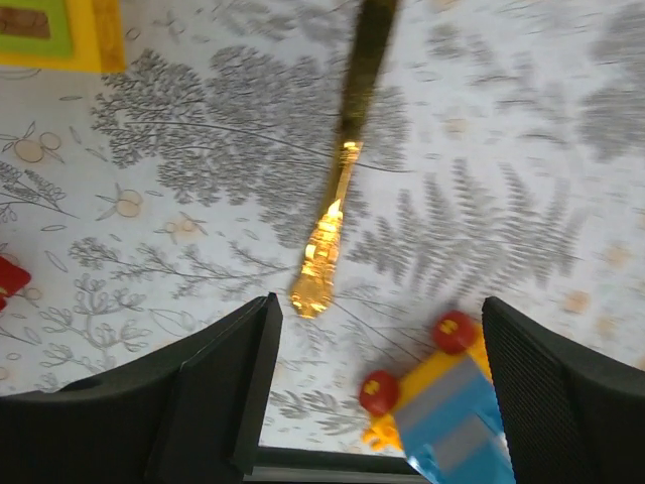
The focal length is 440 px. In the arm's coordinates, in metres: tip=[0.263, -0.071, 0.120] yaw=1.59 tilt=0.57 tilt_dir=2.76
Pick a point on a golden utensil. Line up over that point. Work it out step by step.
Golden utensil: at (312, 286)
Going straight down, the gripper lands at: (335, 214)
Error right in the image ≈ -0.015 m
Error up in the image ≈ -0.044 m
Image right, in the arm's axes = (cos(yaw), sin(yaw)) = (cos(1.59), sin(1.59)) = (-0.019, 1.000)
Image up, in the arm's axes = (-sin(yaw), cos(yaw)) = (-1.000, -0.019)
Move = error right · image right + error up · image up = -0.015 · (-0.019, 1.000) + (-0.044) · (-1.000, -0.019) = (0.044, -0.014) m
Goal = tip + move = (0.263, -0.071) + (0.044, -0.014) = (0.307, -0.085) m
Length of the move = √(0.044² + (-0.014)²) = 0.046 m
Already lined up (within 0.02 m)? 0.046 ≥ 0.02, so no
